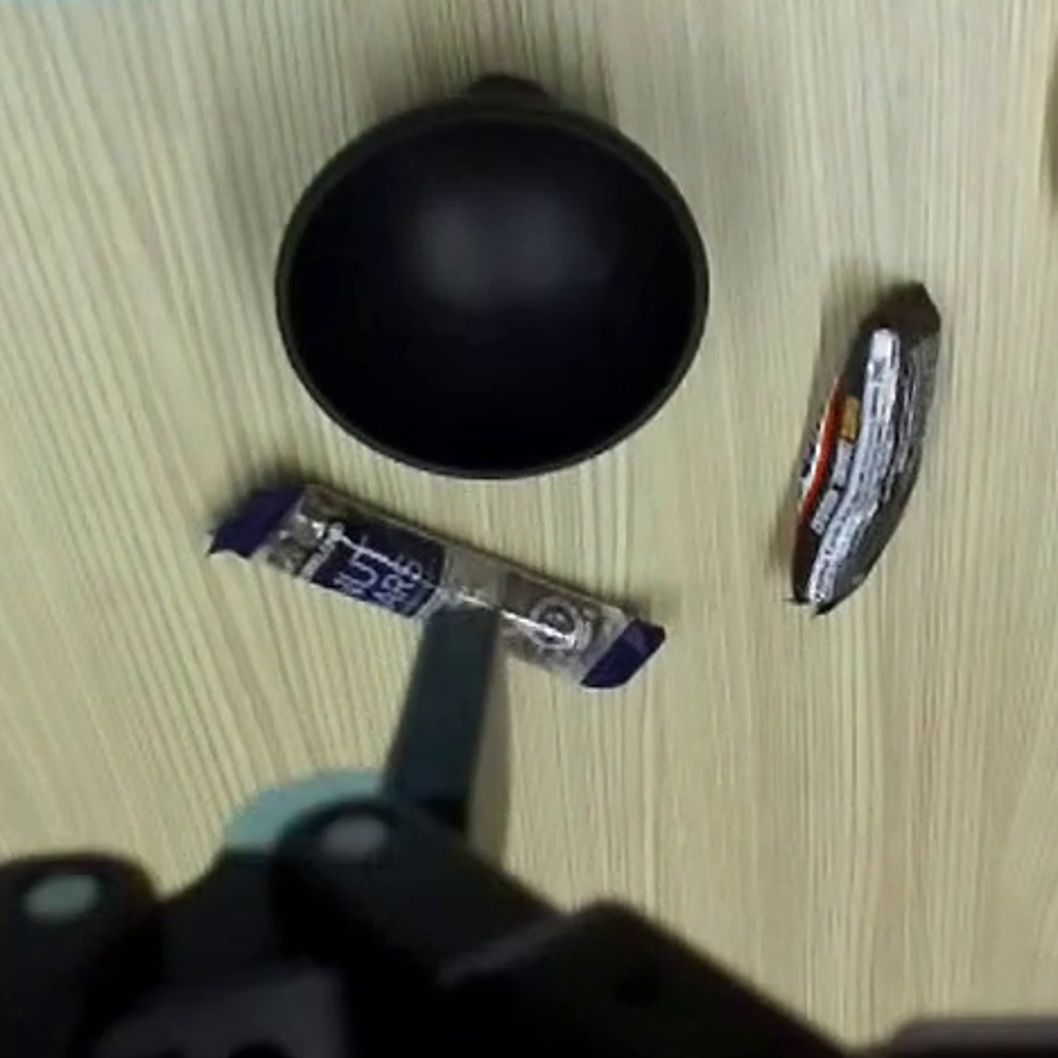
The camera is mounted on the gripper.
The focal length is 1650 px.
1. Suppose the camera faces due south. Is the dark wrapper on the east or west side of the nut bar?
West
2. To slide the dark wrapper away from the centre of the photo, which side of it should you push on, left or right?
Left
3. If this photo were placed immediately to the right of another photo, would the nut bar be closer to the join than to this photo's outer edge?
Yes
